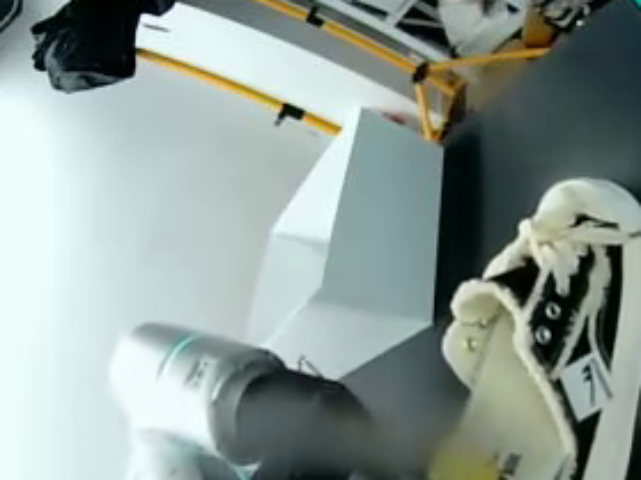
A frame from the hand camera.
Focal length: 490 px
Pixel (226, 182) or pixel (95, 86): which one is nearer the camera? pixel (95, 86)
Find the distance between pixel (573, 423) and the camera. 0.23 meters
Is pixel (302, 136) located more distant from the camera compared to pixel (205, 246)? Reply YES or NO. YES
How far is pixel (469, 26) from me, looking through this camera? 2.29 meters
